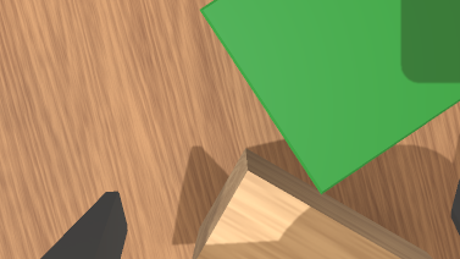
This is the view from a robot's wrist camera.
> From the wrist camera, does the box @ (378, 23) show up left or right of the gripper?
right
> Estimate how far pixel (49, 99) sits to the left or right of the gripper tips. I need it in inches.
3.8 left
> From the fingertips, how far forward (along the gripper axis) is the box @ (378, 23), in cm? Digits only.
1.0
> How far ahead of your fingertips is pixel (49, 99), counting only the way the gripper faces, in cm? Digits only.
5.7
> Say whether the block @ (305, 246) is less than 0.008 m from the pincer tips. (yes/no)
no
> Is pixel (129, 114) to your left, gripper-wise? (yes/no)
yes
